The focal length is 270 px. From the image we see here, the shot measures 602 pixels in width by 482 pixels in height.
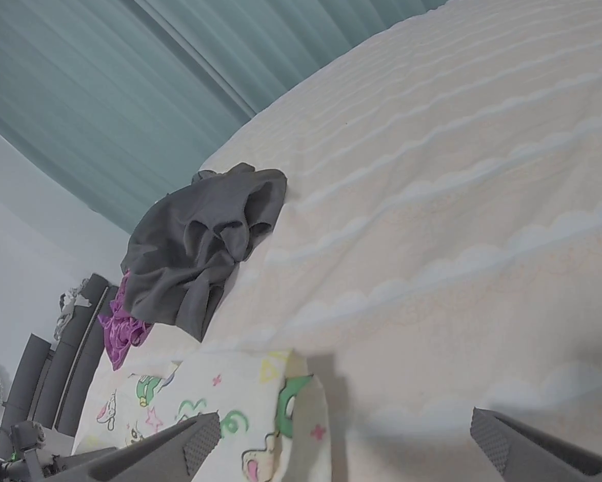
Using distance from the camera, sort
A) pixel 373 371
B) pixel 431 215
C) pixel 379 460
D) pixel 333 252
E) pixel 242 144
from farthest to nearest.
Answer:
pixel 242 144
pixel 333 252
pixel 431 215
pixel 373 371
pixel 379 460

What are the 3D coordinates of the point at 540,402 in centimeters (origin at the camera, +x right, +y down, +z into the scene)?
(9.6, 6.2, 6.7)

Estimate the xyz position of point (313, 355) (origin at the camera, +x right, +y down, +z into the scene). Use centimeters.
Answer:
(0.7, 7.3, 16.0)

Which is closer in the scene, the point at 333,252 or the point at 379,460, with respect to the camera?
the point at 379,460

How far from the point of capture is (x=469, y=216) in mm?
147

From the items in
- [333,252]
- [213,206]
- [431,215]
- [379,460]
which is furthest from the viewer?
[213,206]

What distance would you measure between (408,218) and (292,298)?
108mm

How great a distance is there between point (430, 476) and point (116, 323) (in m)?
0.610

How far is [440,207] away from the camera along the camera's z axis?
0.168 metres

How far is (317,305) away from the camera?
0.613ft

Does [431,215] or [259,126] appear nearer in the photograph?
[431,215]

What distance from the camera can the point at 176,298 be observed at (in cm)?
29.3

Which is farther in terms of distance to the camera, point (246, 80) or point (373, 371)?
point (246, 80)

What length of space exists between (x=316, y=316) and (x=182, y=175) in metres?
1.881

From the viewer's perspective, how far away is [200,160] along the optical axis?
1.695 m

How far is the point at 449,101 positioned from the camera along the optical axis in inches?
9.83

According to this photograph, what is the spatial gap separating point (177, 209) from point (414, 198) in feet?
1.083

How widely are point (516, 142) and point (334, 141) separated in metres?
0.244

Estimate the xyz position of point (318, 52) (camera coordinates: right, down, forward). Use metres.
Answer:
(0.058, -0.934, 1.194)

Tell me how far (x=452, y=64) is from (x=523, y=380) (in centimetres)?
41.0

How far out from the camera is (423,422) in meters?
0.095

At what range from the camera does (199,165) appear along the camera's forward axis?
1726mm

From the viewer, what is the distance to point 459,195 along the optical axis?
0.163 m
